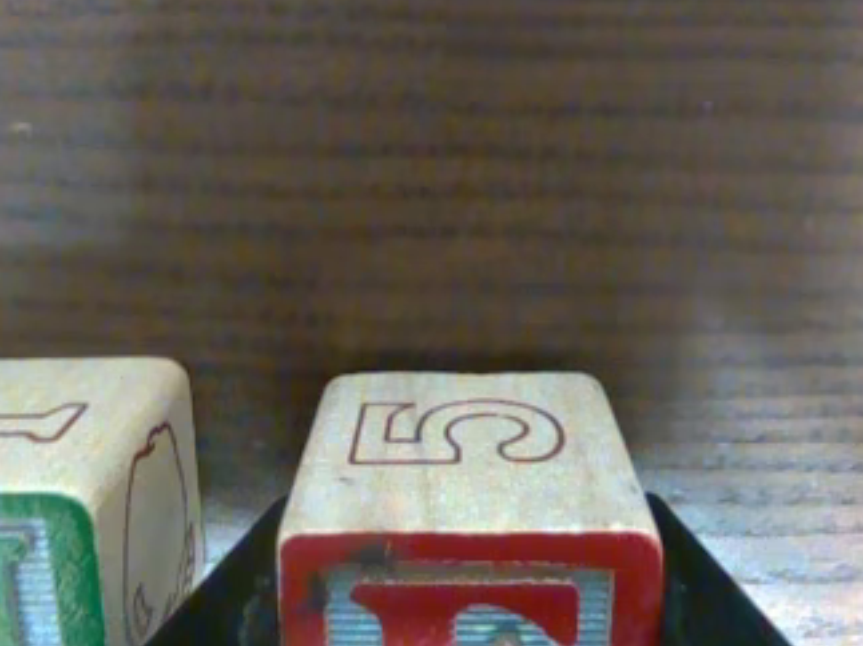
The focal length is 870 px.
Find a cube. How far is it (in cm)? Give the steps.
Pixel: (474, 572)
Edge pixels: (279, 547), (658, 547)
Apparent size = 658 - 279 = 379 px
Actual size ≈ 3.0 cm
Distance from the camera = focal length · actual size / apparent size = 870 · 3.0 / 379 = 6.9 cm
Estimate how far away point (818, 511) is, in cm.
10.5
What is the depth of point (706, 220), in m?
0.096
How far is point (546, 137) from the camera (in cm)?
9.3
